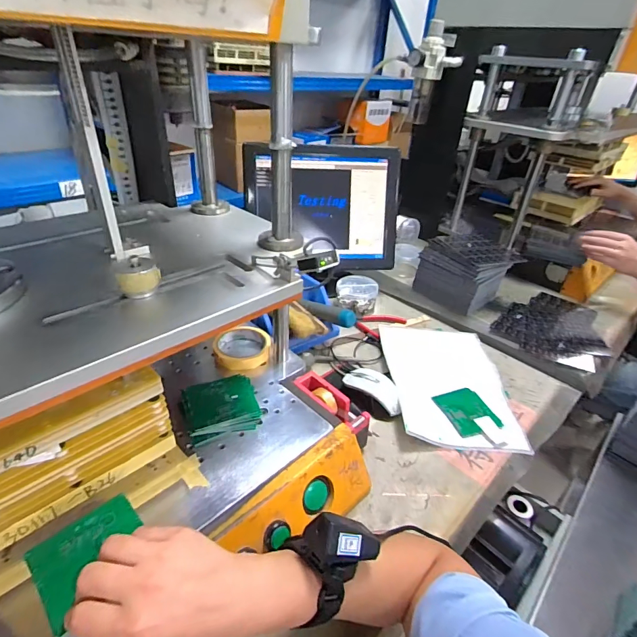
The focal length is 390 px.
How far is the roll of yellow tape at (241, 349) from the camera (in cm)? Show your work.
Edges: (212, 348), (271, 348)
True size ≈ 9.7 cm
Size in pixels = 271 - 212 = 59 px
Distance = focal length * true size / size in pixels = 390 * 9.7 / 59 = 64.1 cm
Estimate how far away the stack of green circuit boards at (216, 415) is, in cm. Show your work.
Edges: (182, 419), (256, 397)
True size ≈ 10.5 cm
Size in pixels = sqrt((256 - 182)^2 + (419 - 397)^2) = 77 px
Distance = focal length * true size / size in pixels = 390 * 10.5 / 77 = 53.2 cm
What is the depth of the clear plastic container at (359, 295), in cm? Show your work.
Edges: (335, 292), (379, 292)
True size ≈ 10.1 cm
Size in pixels = 379 - 335 = 44 px
Distance = focal length * true size / size in pixels = 390 * 10.1 / 44 = 89.5 cm
